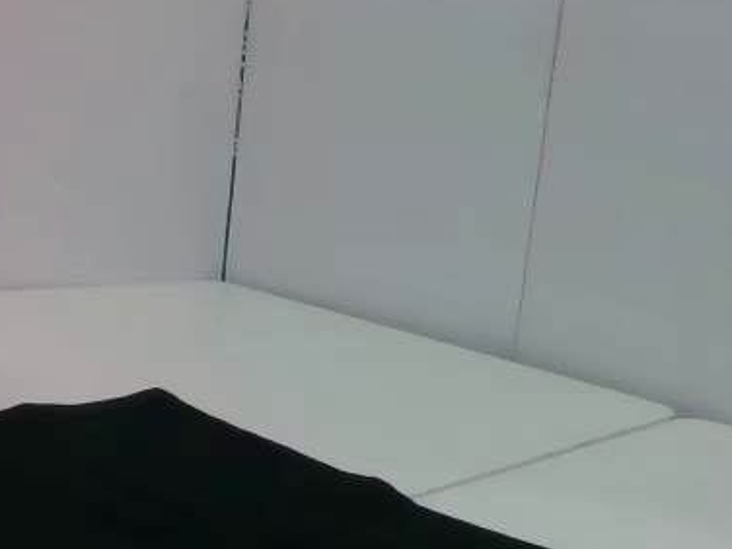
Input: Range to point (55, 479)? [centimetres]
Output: 64.2 centimetres
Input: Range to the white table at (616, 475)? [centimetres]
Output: 77.9 centimetres
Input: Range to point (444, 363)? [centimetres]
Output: 105.1 centimetres
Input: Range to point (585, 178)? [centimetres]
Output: 104.9 centimetres
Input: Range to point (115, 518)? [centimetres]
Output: 59.8 centimetres
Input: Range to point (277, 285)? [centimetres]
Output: 127.5 centimetres
